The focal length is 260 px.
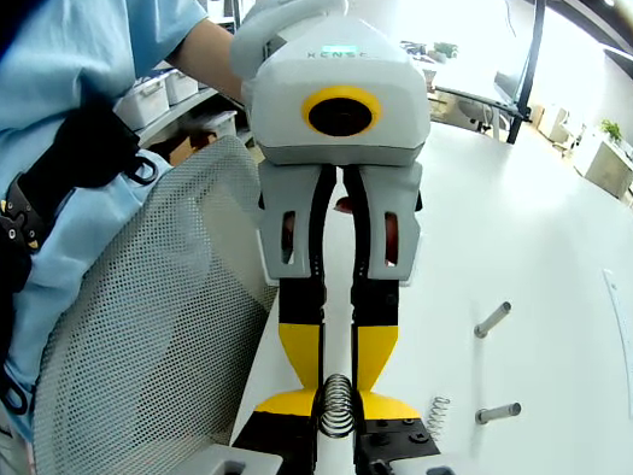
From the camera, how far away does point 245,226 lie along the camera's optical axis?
29.9 centimetres

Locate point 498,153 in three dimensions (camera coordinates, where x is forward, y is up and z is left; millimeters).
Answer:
(506, 230, -453)

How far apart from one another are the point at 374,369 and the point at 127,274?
0.209 metres

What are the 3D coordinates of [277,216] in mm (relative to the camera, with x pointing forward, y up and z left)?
(127, 11, 19)

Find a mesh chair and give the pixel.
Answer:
(141, 359)

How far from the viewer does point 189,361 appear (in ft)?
0.683

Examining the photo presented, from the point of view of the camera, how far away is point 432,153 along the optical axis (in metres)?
0.482

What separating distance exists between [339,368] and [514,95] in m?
0.955

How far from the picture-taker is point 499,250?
0.299 metres

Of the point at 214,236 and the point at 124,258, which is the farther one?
the point at 214,236

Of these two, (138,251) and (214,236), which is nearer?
(138,251)

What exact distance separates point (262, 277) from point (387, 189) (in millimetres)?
226

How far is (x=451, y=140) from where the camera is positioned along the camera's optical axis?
53.5 cm

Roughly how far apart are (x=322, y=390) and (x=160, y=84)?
1596mm

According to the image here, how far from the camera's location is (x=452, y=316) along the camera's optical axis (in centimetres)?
24.1

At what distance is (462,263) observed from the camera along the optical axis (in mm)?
287

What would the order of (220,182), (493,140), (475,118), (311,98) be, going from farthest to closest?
(475,118) → (493,140) → (220,182) → (311,98)

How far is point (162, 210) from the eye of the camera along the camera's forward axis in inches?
8.44
